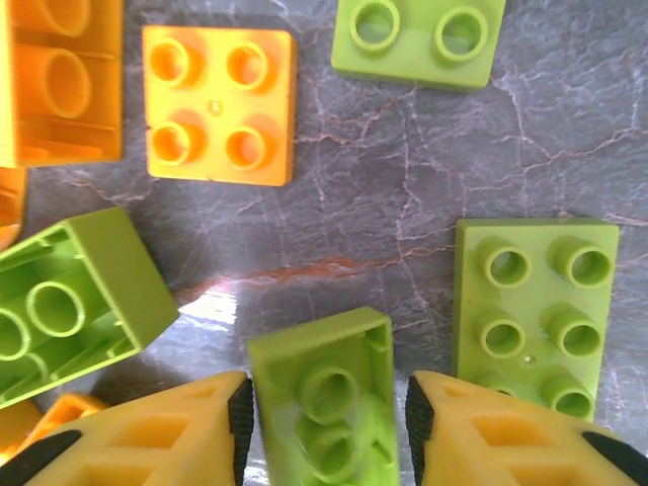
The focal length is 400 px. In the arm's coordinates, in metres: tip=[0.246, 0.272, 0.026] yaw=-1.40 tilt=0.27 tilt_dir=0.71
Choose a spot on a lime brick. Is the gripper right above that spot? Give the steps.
Lime brick: pixel (319, 370)
Spot straight below the gripper: (329, 388)
Error right in the image ~ -0.002 m
Error up in the image ~ 0.007 m
Image right, in the arm's axes = (cos(yaw), sin(yaw)) = (cos(-1.40), sin(-1.40)) = (0.170, -0.985)
Image up, in the arm's axes = (-sin(yaw), cos(yaw)) = (0.985, 0.170)
Move = error right * image right + error up * image up = -0.002 * (0.170, -0.985) + 0.007 * (0.985, 0.170) = (0.007, 0.003) m
Target = tip + move = (0.246, 0.272) + (0.007, 0.003) = (0.253, 0.275) m
Length of the move = sqrt(0.007**2 + 0.003**2) = 0.008 m
Lined up (within 0.02 m)? 0.008 < 0.02, so yes
